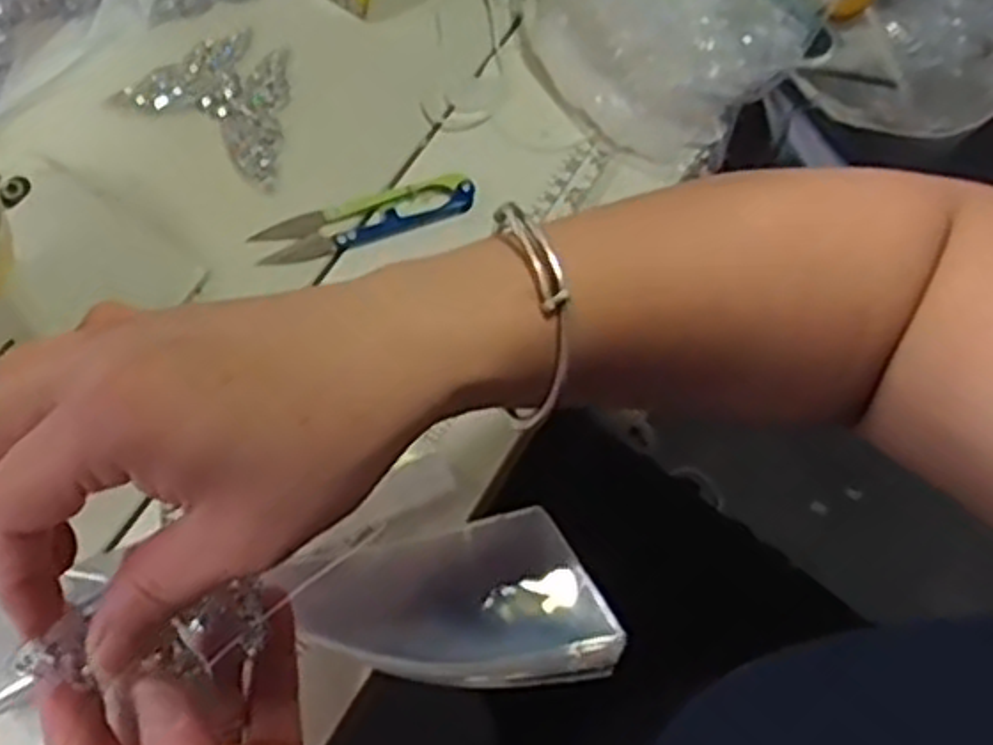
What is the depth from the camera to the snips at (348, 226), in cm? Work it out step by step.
Edges: (253, 244), (473, 182)
Real size parallel to the image plane ≈ 10.6 cm
Size in the image = sqrt((473 - 253)^2 + (244 - 182)^2) = 229 px
Focal length ≈ 1080 px
Distance from the camera = focal length * real size / size in the image = 1080 * 10.6 / 229 = 50.0 cm
